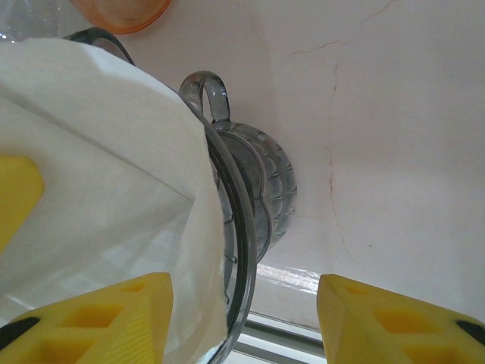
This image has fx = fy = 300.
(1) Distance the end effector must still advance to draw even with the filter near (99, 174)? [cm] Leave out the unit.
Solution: 2.4
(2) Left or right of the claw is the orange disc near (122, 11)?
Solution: left
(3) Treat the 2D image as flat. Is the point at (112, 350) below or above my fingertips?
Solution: below
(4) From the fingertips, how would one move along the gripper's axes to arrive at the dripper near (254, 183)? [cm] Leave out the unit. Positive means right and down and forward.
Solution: (0.5, -0.3, 6.8)
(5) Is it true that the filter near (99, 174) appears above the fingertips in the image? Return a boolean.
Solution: true
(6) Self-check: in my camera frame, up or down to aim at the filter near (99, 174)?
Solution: up
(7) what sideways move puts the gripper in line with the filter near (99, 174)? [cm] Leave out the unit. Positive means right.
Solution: -5.1
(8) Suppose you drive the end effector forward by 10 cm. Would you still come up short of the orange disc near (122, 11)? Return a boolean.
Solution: true
